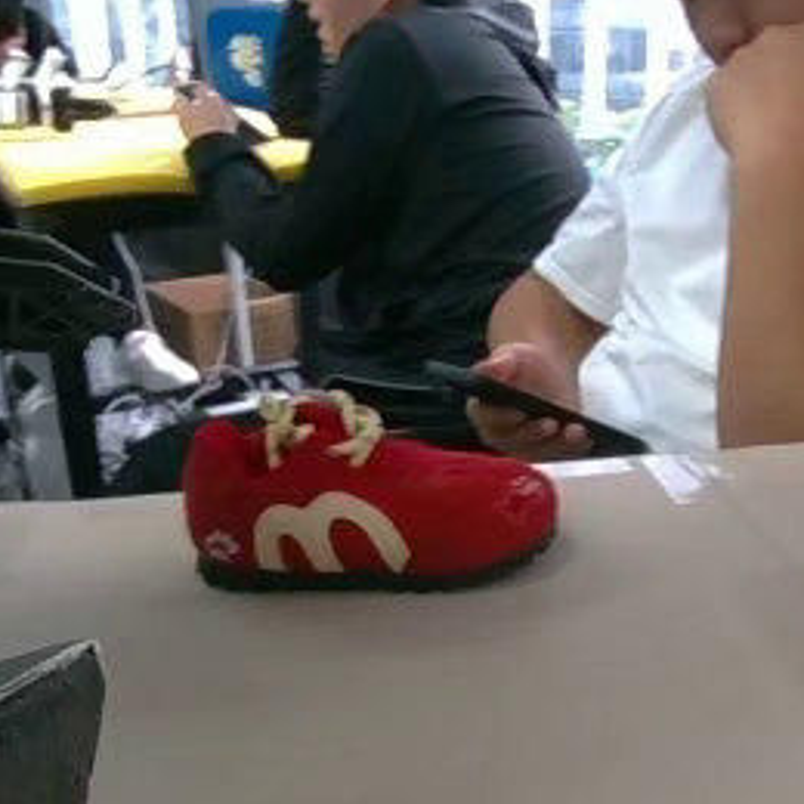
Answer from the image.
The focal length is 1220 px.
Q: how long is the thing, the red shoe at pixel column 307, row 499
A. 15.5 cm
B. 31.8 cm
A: A
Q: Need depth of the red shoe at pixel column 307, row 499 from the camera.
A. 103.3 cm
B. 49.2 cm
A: B
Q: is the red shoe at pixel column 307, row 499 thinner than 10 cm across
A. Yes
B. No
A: A
